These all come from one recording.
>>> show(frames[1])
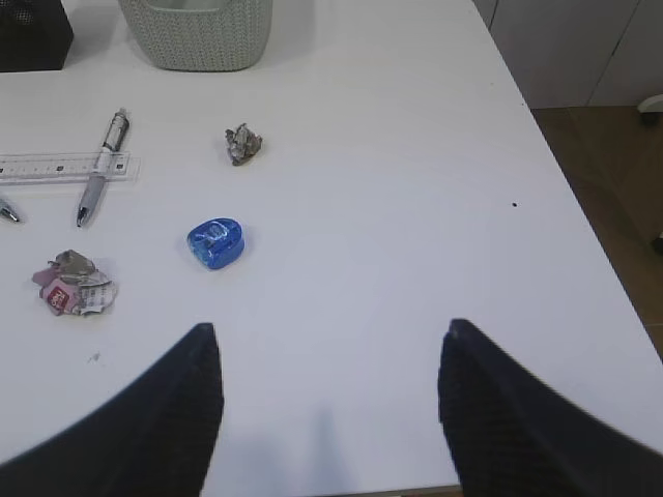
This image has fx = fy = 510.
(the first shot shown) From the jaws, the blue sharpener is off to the left as seen in the photo.
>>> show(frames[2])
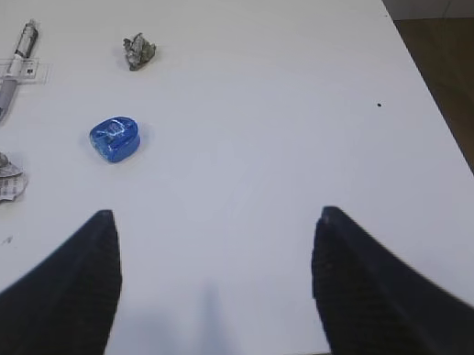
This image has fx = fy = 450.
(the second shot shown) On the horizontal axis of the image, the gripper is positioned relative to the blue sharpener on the right.
